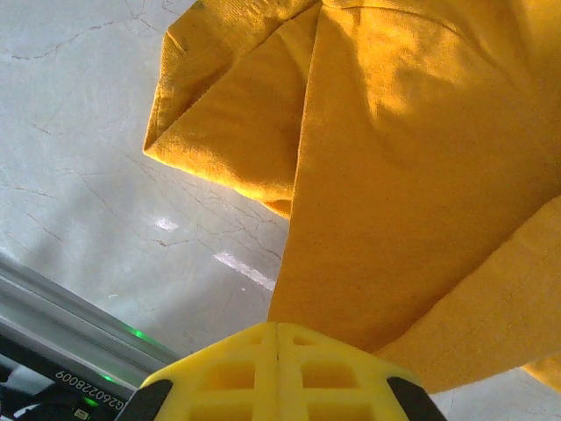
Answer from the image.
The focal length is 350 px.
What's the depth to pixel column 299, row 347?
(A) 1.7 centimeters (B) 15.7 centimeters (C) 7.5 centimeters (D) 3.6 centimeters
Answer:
(C)
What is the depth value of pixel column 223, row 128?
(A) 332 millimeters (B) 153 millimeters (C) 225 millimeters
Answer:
(B)
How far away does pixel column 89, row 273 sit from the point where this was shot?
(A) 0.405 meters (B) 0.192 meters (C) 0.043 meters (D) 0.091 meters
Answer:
(B)
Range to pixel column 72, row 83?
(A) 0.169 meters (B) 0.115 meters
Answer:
(A)
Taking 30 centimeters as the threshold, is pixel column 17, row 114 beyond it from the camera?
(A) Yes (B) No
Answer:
(B)
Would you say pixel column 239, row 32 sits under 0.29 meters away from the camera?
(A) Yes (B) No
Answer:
(A)
